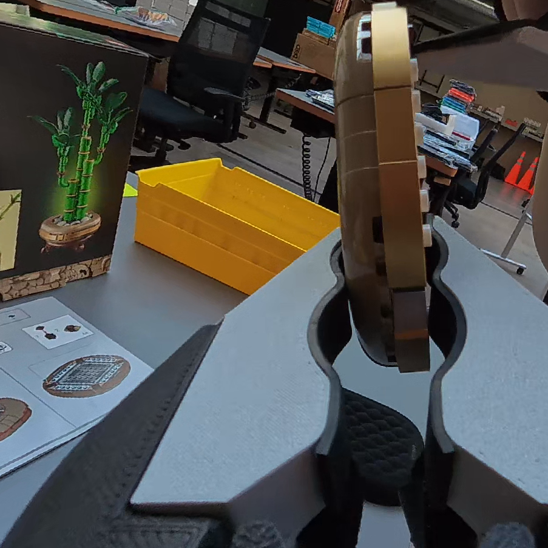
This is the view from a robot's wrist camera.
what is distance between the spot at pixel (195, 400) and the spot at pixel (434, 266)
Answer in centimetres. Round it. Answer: 7 cm
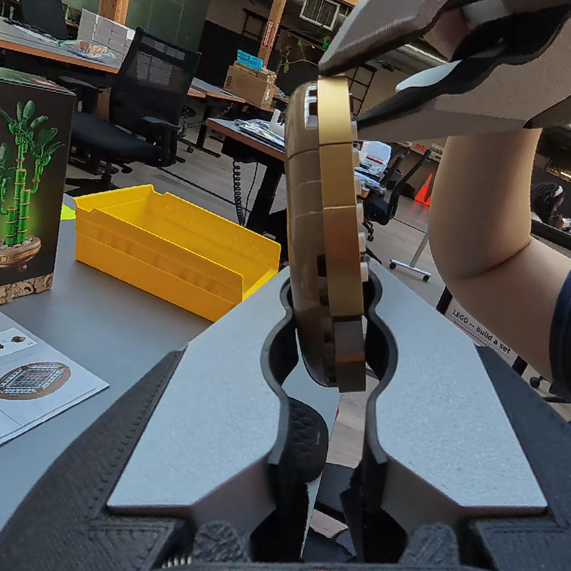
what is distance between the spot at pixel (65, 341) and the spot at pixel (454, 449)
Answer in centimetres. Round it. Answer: 57 cm
